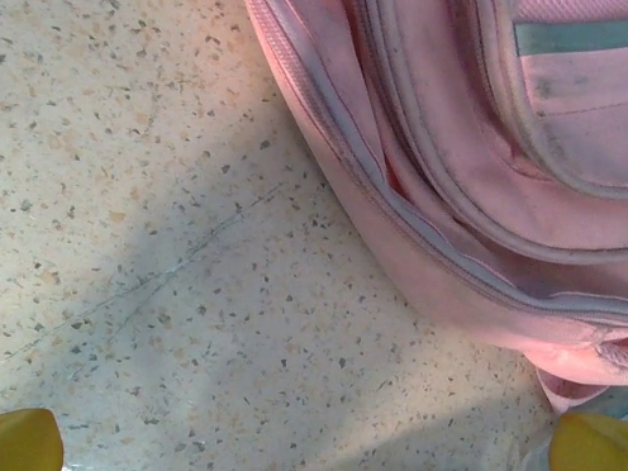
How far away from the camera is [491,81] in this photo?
15.5cm

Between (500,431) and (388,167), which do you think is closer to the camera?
(388,167)

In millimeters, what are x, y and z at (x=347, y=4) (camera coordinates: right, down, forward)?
(11, -77, 169)

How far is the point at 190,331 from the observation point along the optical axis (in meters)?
0.18

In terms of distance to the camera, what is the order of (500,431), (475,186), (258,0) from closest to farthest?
(258,0)
(475,186)
(500,431)

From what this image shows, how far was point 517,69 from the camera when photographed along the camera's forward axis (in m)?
0.15

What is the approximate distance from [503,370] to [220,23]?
0.696 feet

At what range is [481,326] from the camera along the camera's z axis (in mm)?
192

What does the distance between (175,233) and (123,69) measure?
5.9cm

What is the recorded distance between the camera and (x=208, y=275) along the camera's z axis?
0.599ft

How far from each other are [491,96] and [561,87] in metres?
0.02

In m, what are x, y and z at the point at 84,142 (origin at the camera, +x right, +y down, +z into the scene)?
(-0.077, -0.031, 0.162)

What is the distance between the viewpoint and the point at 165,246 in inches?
6.89

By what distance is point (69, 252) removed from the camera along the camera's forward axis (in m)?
0.16

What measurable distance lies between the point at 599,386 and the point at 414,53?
20.7cm

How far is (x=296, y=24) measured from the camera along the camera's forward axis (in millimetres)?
156

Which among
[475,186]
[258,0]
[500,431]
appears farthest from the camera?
[500,431]

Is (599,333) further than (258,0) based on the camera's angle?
Yes

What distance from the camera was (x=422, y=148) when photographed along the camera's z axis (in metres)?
0.17

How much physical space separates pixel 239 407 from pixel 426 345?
9.3cm

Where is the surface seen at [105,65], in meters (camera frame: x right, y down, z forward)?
(-0.070, -0.057, 0.165)

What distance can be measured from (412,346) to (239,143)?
4.73 inches

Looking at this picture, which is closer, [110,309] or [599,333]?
[110,309]
